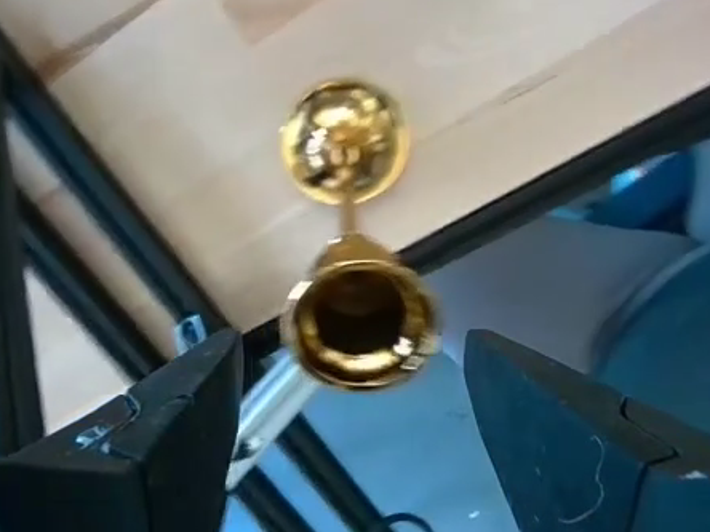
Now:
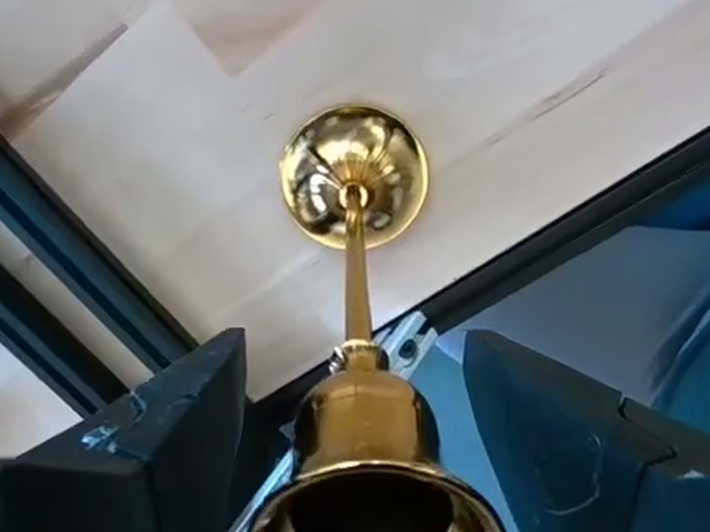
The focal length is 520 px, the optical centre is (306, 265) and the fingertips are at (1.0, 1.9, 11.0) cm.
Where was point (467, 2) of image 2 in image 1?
[453, 2]
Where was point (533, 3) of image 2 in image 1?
[514, 5]
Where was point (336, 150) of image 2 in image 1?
[331, 118]
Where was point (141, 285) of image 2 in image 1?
[151, 221]
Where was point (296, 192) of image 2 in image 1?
[295, 153]
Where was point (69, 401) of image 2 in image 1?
[76, 320]
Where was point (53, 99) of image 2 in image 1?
[91, 51]
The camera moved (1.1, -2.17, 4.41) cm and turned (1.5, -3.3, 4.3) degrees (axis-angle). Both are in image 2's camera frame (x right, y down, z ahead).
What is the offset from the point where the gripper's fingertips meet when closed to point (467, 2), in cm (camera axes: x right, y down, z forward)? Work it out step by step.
Same point in image 1: (453, 2)
Lens distortion: small
Corrected for the turn = (453, 2) rotated by (-1.5, 3.3, -4.3) degrees = (464, 3)
Parallax in x = 464 - 467 = -3 px, too small to triangulate
Depth by eye ~ 20.9 cm
Right of the camera ~ 6.6 cm
Down from the camera ~ -10.7 cm
From the fingertips = (right, down, depth) - fingertips = (6.6, -10.7, 20.9) - (1.0, 1.9, 11.0) = (5.6, -12.6, 9.9) cm
Between the fingers? no
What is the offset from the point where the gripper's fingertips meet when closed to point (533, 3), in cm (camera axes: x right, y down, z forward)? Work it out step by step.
Same point in image 1: (514, 5)
Lens distortion: small, but the shift is too small to rely on once the turn is undone
Depth by eye ~ 20.7 cm
Right of the camera ~ 9.2 cm
Down from the camera ~ -10.6 cm
From the fingertips = (right, down, depth) - fingertips = (9.2, -10.6, 20.7) - (1.0, 1.9, 11.0) = (8.2, -12.5, 9.7) cm
Between the fingers? no
